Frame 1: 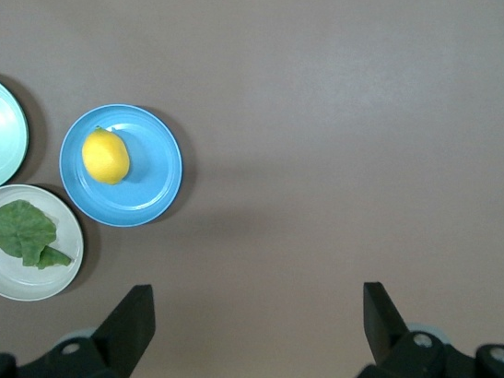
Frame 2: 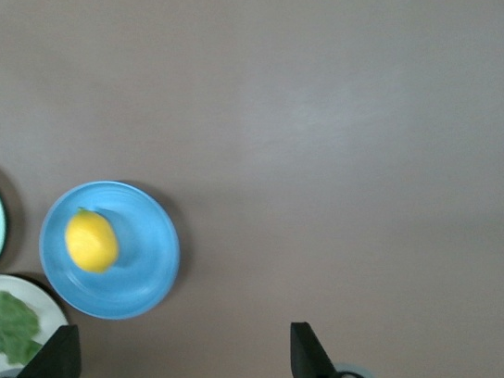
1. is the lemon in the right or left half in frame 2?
left
